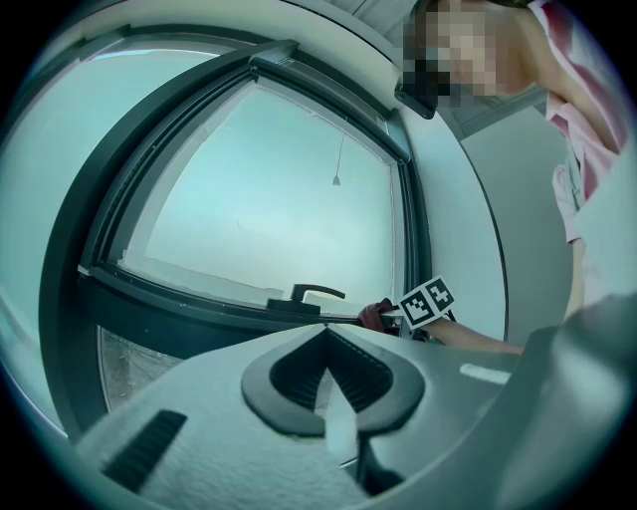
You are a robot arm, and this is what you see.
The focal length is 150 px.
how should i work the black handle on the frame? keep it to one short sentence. grip the lever firmly and turn it gently without forcing it.
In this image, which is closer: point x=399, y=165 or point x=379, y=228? Point x=379, y=228 is in front.
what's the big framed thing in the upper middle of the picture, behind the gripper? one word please window
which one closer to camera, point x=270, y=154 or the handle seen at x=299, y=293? It looks like the handle seen at x=299, y=293 is nearer.
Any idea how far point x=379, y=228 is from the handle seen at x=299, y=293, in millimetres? approx 400 millimetres
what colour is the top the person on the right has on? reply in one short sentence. the person's top is pink.
